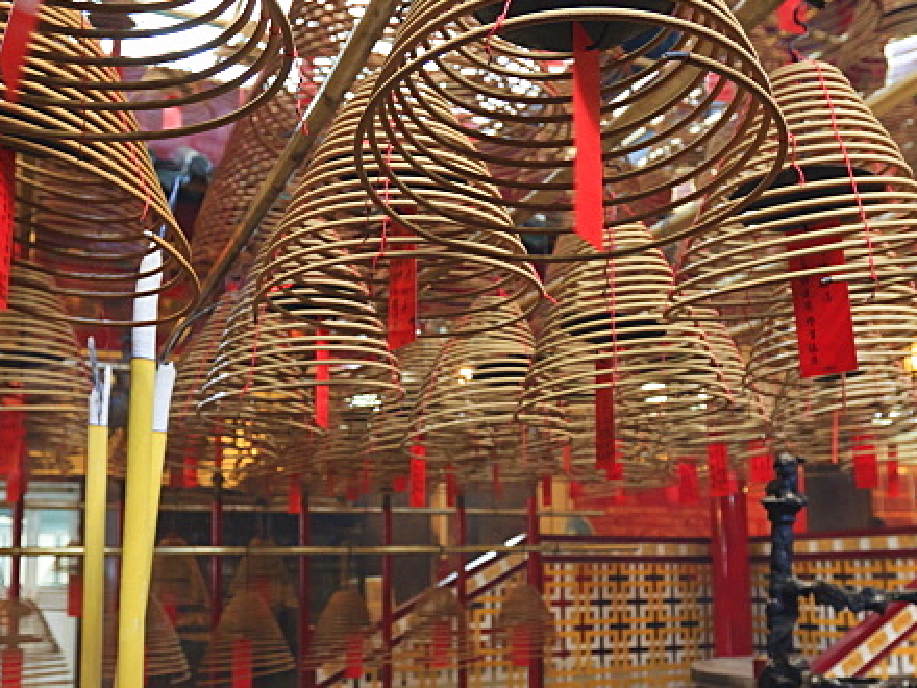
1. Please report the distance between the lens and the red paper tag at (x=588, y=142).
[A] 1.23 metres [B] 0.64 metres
A
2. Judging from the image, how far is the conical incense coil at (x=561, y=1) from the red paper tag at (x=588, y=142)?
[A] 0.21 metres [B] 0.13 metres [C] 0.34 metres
A
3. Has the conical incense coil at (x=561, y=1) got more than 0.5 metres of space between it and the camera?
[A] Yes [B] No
A
